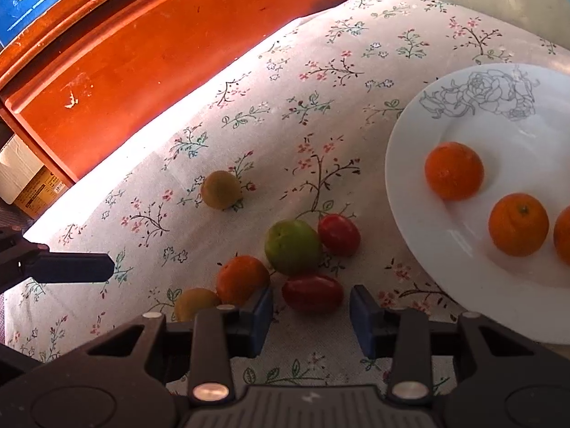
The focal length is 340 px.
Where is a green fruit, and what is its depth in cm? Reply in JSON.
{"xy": [292, 246], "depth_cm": 16.8}
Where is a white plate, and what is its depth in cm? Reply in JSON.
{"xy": [537, 107], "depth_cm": 19.2}
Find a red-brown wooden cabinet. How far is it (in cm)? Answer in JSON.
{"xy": [187, 57], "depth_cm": 31.7}
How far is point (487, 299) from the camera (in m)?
0.135
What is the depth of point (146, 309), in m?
0.197
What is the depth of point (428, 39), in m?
0.271
